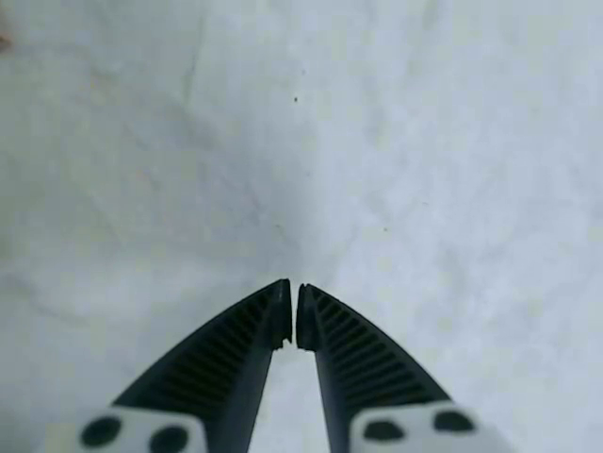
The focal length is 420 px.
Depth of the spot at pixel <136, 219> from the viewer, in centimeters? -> It's roughly 12.7 cm from the lens.
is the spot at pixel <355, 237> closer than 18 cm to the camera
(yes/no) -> Yes
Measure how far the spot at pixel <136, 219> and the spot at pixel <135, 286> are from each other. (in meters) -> Best guess: 0.022 m.
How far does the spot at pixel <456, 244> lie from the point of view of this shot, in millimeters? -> Roughly 133 mm.
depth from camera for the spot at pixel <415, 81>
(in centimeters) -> The spot at pixel <415, 81> sits about 12.0 cm away.
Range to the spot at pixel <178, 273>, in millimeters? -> I'd say 132 mm.
